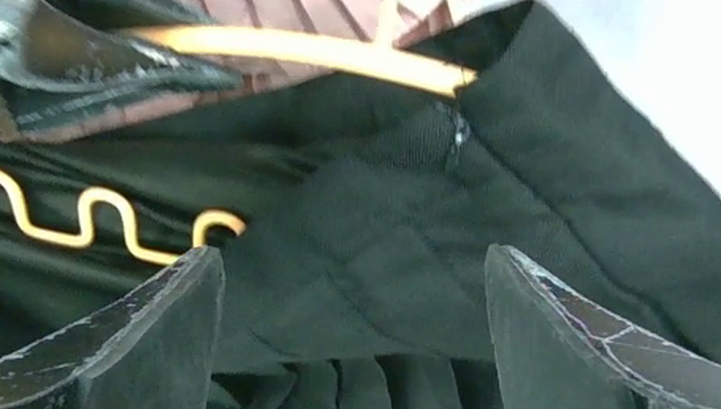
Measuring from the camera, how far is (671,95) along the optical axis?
646 millimetres

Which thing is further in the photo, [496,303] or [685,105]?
[685,105]

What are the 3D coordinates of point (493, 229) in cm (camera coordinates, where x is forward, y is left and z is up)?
(23.5, -4.5, -0.8)

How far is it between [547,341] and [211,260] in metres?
0.067

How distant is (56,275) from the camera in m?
0.290

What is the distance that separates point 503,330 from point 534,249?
10.6 cm

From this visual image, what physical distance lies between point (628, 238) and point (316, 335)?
0.405ft

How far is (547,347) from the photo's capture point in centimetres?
10.2

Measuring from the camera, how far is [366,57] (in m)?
0.213

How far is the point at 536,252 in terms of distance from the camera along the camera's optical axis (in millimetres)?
233

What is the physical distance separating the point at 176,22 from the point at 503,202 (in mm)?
121

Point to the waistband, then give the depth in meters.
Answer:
[422,140], 0.225 meters

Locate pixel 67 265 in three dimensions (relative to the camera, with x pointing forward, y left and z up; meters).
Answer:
(0.284, 0.122, -0.025)

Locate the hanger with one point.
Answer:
(293, 48)

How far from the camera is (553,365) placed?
9.9 cm

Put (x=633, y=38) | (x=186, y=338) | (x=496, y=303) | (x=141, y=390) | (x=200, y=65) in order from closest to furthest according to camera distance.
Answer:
(x=141, y=390), (x=186, y=338), (x=496, y=303), (x=200, y=65), (x=633, y=38)

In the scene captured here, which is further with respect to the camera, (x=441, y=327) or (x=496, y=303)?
(x=441, y=327)

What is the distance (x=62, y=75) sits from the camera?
6.55 inches

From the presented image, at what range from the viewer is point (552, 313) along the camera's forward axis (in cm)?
10.2
